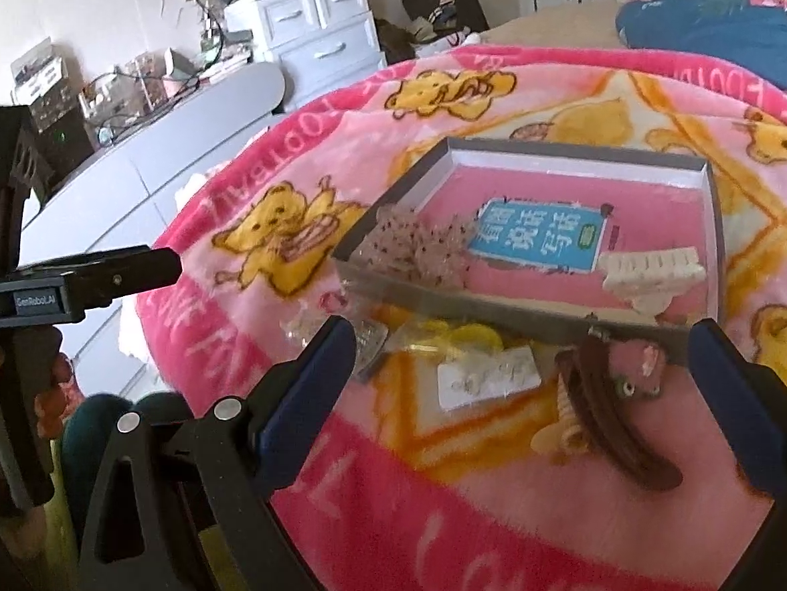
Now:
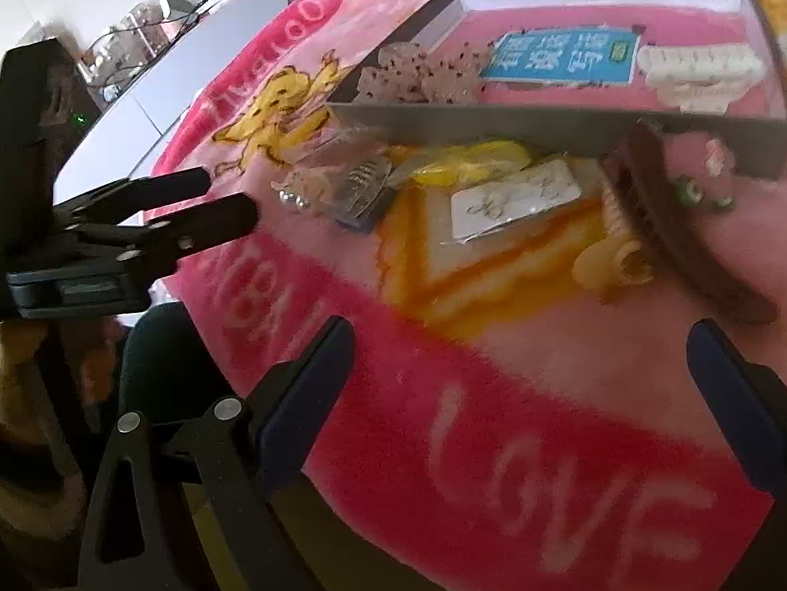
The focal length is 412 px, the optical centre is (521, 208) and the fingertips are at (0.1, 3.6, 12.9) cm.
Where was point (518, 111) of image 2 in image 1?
[495, 303]
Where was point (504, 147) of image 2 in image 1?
[482, 334]
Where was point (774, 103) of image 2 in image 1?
[711, 300]
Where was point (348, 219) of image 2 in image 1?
[351, 372]
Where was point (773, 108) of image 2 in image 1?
[710, 303]
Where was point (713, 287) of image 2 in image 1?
[632, 462]
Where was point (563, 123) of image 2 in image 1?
[532, 315]
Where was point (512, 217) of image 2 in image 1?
[487, 395]
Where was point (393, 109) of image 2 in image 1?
[391, 282]
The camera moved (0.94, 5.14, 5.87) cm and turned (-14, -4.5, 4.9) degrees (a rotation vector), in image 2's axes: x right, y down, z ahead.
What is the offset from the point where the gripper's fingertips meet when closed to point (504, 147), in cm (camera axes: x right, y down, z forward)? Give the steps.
Same point in image 1: (482, 334)
Lens distortion: small
Corrected for the turn = (482, 334) rotated by (14, 4.5, -4.9) degrees = (522, 231)
Disparity in y = 231 - 147 = 84 px
Pixels from centre = 231 - 208 = 23 px
Depth = (focal length * move down - pixels from centre * move ahead) / disparity = (412 * 5.14 - 23 * 5.87) / 84 = (2117.68 - 135.01) / 84 = 1982.67 / 84 = 23.6 cm
Right of the camera = (x - centre x) * depth / focal length = (504 - 521) * 23.6 / 412 = -1.0 cm
Down from the camera = (y - centre y) * depth / focal length = (147 - 208) * 23.6 / 412 = -3.5 cm
Offset = (right, down, depth) - fingertips = (-1.0, -3.5, 23.6) - (0.1, 3.6, 12.9) = (-1.1, -7.1, 10.7) cm
If I closed now, would that point be between the fingertips? no
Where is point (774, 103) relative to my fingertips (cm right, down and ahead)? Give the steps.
Same point in image 1: (711, 300)
Lens distortion: too large to triangulate
Depth by eye ≈ 21.0 cm
Right of the camera ≈ 15.4 cm
Down from the camera ≈ -6.4 cm
Offset = (right, down, depth) - fingertips = (15.4, -6.4, 21.0) - (0.1, 3.6, 12.9) = (15.3, -10.0, 8.1) cm
If I closed now, would that point be between the fingertips? no
